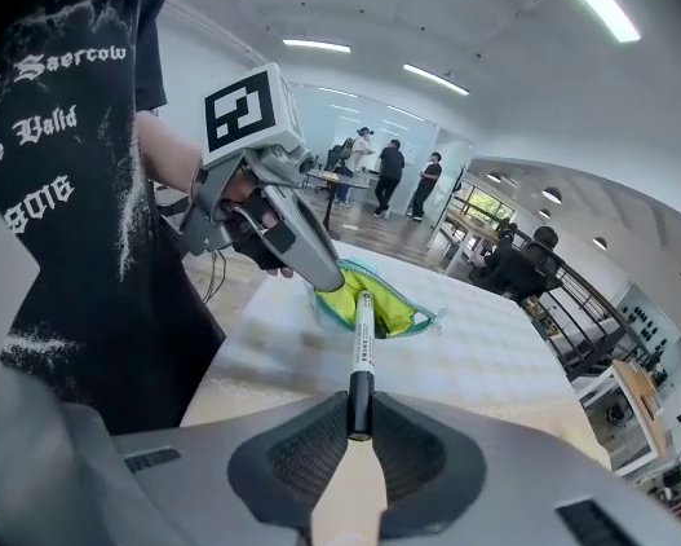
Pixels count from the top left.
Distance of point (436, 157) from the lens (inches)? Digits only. 154.5
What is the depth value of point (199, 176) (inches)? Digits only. 5.7
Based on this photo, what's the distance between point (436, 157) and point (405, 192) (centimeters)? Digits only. 113.4
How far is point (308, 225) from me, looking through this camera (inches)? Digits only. 6.5
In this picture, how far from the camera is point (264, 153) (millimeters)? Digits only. 141
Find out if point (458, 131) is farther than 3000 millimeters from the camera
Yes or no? yes
